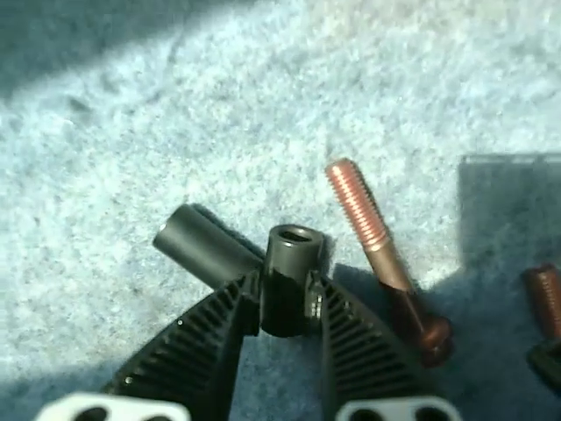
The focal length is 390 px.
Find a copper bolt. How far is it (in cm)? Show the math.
Location: (427, 331)
Edges: (327, 167), (443, 361)
Size in the image = √((443 − 327)² + (361 − 167)²) = 226 px
Actual size ≈ 7.7 cm
Distance = focal length × actual size ÷ size in the image = 390 × 7.7 ÷ 226 = 13.3 cm
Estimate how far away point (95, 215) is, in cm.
14.6
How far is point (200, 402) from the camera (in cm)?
7.7
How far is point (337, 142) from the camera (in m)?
0.128
